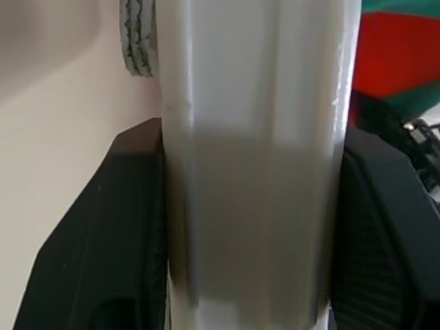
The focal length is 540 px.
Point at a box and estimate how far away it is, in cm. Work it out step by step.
Location: (255, 110)
Edges: (165, 150), (340, 156)
Apparent span = sqrt((340 - 165)**2 + (156 - 150)**2) = 175 px
Real span ~ 2.4 cm
Depth = focal length * real span / apparent span = 540 * 2.4 / 175 = 7.4 cm
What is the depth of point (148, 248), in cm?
6.4
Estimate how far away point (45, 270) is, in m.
0.066
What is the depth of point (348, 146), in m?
0.078
